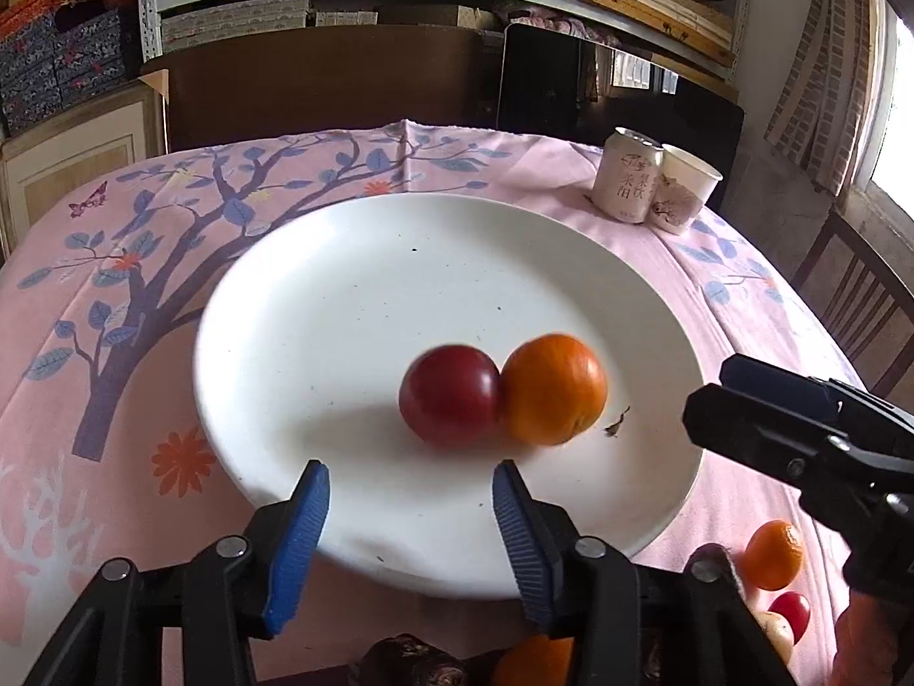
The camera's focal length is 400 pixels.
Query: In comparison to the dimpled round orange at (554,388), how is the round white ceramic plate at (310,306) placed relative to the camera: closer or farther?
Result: Farther
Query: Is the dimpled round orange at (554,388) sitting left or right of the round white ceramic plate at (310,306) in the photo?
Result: Right
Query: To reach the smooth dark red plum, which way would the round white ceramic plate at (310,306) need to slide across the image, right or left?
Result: Right
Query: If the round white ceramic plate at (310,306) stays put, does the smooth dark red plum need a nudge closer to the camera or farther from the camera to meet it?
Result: Farther
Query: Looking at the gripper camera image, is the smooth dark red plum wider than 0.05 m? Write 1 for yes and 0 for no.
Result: 0
